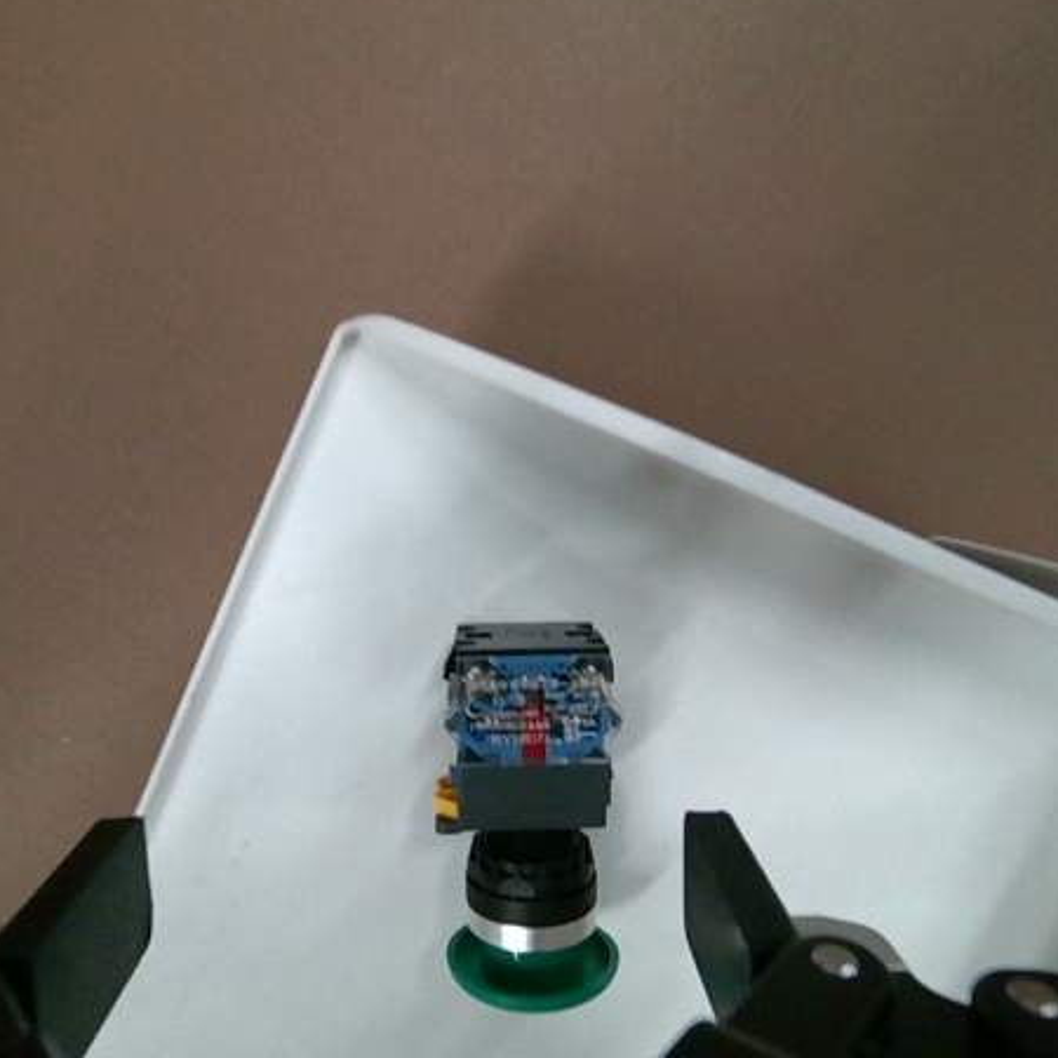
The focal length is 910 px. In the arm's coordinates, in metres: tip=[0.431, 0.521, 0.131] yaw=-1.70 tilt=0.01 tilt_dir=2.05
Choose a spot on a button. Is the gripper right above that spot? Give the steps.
Button: pixel (530, 812)
Where the gripper would land: (434, 695)
Gap right in the image ≈ 0.022 m
Gap up in the image ≈ -0.014 m
Image right, in the arm's axes = (cos(yaw), sin(yaw)) = (cos(-1.70), sin(-1.70)) = (-0.129, -0.992)
Image up, in the arm's axes = (-sin(yaw), cos(yaw)) = (0.992, -0.129)
Move = gap right × image right + gap up × image up = 0.022 × (-0.129, -0.992) + (-0.014) × (0.992, -0.129) = (-0.017, -0.020) m
Target = tip + move = (0.431, 0.521) + (-0.017, -0.020) = (0.414, 0.501) m
Length of the move = √((-0.017)² + (-0.020)²) = 0.026 m
Lined up (within 0.02 m)? 0.026 ≥ 0.02, so no
